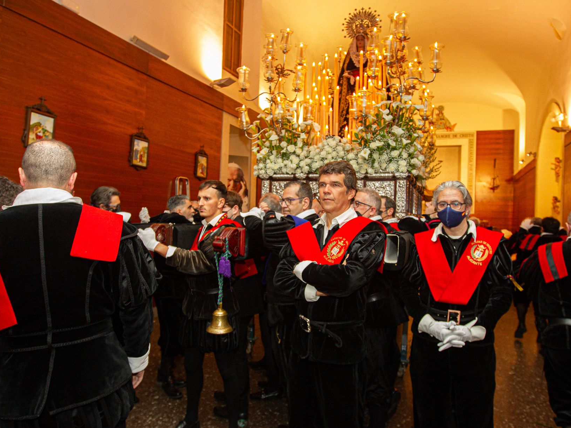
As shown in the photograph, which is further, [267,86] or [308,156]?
[267,86]

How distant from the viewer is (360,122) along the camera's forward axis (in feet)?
15.8

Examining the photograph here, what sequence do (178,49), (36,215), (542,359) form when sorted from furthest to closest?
(178,49)
(542,359)
(36,215)

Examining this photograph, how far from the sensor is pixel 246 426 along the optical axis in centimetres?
304

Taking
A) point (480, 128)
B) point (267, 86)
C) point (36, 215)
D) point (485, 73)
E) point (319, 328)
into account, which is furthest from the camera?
point (480, 128)

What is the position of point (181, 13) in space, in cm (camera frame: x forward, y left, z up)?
(744, 185, 361)

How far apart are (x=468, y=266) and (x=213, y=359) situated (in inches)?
126

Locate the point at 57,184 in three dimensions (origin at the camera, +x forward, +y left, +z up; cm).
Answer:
(165, 89, 12)

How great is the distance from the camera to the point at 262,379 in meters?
3.98

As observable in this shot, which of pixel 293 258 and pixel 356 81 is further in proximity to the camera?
pixel 356 81

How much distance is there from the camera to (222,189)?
118 inches

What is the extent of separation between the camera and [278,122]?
194 inches

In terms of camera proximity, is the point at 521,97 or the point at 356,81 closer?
the point at 356,81

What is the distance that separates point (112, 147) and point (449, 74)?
13.0 m

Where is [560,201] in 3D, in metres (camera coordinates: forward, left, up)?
(10.53, -7.32, 0.32)

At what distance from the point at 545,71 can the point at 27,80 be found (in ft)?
42.1

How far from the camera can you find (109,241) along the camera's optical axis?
1.66m

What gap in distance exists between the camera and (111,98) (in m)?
6.04

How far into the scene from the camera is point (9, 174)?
4714 millimetres

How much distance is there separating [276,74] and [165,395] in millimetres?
4160

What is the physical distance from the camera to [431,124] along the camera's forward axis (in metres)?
6.75

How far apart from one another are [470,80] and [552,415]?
14477 mm

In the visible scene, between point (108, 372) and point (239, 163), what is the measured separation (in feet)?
30.7
